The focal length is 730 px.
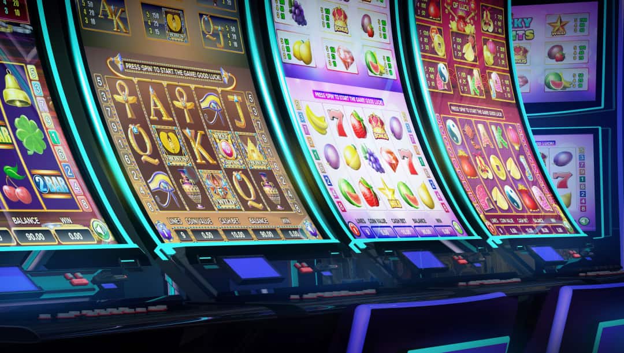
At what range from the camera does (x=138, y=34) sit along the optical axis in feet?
8.87

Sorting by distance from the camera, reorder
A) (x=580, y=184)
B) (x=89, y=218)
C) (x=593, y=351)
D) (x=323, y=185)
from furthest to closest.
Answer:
(x=580, y=184), (x=323, y=185), (x=89, y=218), (x=593, y=351)

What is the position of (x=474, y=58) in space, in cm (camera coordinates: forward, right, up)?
(417, 93, 67)

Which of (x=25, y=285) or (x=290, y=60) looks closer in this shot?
(x=25, y=285)

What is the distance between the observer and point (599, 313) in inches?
73.0

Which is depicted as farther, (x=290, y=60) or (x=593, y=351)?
(x=290, y=60)

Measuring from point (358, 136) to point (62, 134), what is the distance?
1493 mm

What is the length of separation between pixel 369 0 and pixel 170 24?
1.25 meters

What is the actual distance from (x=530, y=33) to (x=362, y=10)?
2.47 m

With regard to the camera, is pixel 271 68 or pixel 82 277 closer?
pixel 82 277

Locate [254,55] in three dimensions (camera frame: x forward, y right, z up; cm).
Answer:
(307, -24, 51)

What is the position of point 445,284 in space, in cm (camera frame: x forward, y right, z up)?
(288, 53, -42)

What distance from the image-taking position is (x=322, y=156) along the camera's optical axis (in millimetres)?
3189

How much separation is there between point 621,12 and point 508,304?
447 cm

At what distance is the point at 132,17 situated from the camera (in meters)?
2.70

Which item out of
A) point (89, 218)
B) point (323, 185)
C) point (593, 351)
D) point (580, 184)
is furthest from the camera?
point (580, 184)

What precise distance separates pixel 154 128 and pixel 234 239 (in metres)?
0.50

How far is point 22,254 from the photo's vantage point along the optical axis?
1971 mm

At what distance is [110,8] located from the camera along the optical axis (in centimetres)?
264

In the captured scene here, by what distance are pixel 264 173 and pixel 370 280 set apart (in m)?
0.59

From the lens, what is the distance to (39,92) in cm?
230

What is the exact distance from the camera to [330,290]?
2389 mm

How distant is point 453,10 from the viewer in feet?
13.5
